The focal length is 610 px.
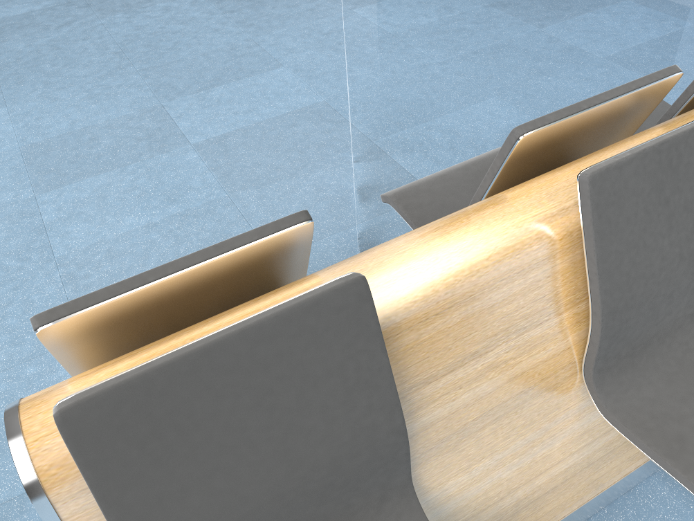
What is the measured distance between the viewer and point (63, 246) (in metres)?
2.48

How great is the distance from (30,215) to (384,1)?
8.98 ft

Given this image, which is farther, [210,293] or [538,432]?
[538,432]

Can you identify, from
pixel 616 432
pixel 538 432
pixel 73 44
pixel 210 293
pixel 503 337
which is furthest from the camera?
pixel 73 44

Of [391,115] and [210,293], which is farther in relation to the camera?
[391,115]

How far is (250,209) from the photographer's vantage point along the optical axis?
2586 millimetres

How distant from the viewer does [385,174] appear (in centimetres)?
271

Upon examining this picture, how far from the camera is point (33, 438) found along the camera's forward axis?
918mm

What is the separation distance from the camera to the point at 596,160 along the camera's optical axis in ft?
4.40

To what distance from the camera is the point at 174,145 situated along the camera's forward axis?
300cm

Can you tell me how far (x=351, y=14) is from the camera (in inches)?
160

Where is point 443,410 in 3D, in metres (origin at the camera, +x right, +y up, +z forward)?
(0.19, -0.30, 1.22)

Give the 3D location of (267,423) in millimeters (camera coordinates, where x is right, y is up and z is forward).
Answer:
(-125, -257, 964)

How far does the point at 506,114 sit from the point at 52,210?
84.6 inches

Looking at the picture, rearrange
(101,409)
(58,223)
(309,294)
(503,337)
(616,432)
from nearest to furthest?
(101,409) < (309,294) < (503,337) < (616,432) < (58,223)

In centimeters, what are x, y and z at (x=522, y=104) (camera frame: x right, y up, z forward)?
(88, 78, 307)

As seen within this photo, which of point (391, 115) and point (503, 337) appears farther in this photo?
point (391, 115)

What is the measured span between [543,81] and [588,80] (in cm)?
23

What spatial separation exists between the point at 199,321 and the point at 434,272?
18.7 inches

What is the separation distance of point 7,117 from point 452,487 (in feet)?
10.3

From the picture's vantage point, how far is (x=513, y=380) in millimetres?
1286

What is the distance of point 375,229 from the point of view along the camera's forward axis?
2439mm

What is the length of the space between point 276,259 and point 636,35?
3289 mm
